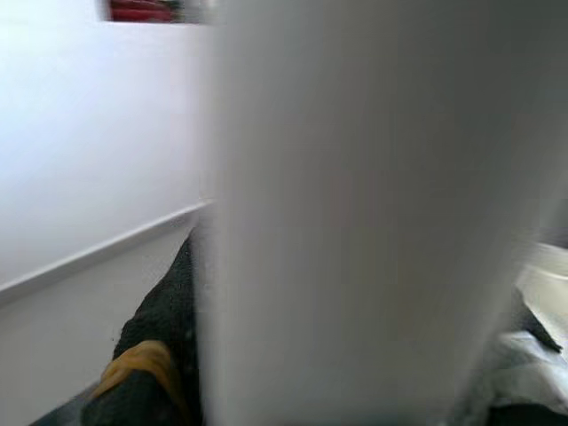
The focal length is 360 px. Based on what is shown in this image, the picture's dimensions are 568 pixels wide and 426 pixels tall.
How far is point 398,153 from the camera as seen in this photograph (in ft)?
0.226

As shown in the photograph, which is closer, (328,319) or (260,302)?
(328,319)

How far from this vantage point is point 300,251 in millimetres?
62

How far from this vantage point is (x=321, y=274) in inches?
2.17

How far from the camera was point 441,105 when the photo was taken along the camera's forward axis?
66 millimetres

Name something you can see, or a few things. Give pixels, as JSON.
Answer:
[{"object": "leg", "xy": [363, 214]}]

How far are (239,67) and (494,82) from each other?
0.047 metres

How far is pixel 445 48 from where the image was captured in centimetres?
6.5

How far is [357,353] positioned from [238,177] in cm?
3.9

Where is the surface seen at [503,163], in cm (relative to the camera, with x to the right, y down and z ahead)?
(4.1, -0.9, 6.8)

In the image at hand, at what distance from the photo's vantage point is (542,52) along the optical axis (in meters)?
0.063

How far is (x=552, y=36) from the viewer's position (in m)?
0.062

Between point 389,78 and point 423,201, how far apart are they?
0.97 inches

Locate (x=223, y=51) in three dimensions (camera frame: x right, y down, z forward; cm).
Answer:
(-1.2, -3.0, 6.8)

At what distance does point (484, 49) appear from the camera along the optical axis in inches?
2.52
